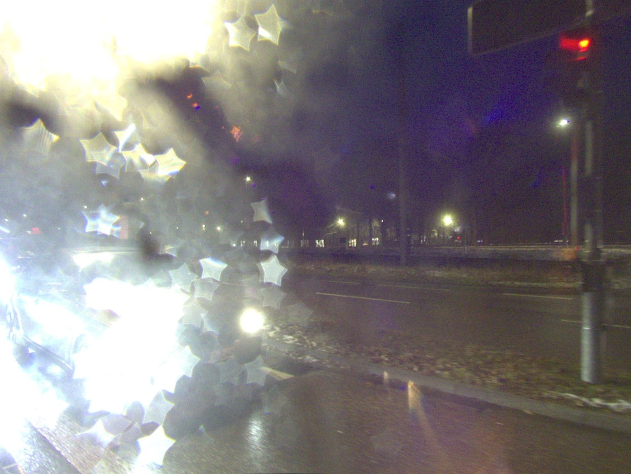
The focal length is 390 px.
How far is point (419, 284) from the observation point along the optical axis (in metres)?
13.1

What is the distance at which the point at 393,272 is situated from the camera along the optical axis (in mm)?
15233

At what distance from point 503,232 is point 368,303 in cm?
4349

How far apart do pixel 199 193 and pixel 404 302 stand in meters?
72.3

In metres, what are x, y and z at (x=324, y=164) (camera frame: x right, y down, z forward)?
(1.51, -11.83, 66.11)

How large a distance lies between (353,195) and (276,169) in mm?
13333

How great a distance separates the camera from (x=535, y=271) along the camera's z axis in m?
13.6

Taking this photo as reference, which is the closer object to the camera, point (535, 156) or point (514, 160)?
point (514, 160)

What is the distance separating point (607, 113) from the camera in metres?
3.64

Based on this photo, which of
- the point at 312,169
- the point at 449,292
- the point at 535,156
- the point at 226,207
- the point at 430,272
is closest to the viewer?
the point at 449,292

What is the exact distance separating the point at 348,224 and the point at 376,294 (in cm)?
4516

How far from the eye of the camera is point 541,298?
1067 centimetres

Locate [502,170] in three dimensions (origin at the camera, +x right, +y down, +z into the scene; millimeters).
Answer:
(22339, -7761, 48643)

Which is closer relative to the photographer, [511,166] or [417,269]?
[417,269]

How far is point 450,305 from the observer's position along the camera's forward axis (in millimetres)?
9313

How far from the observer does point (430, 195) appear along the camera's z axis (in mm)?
51246

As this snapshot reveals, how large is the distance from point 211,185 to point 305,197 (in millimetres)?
18376

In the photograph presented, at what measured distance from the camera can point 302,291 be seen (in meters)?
11.8

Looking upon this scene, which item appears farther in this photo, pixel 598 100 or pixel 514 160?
pixel 514 160

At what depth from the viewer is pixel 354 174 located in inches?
2558

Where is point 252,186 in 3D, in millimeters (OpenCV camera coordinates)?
(-10856, -8373, 67010)

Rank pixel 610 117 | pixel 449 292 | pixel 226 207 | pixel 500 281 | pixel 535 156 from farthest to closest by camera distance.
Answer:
1. pixel 226 207
2. pixel 535 156
3. pixel 500 281
4. pixel 449 292
5. pixel 610 117

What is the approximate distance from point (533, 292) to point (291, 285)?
7239 mm
